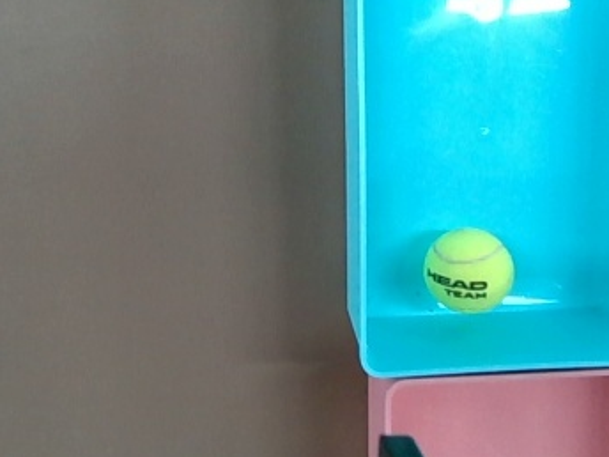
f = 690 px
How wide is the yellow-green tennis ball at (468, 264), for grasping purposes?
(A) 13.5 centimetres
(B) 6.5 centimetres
B
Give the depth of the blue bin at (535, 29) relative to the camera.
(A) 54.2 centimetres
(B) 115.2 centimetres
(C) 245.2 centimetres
A
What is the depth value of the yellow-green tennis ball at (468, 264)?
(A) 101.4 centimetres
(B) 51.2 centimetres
B
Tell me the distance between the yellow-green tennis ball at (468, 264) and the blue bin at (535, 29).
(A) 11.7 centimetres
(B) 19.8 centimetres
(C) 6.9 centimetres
B
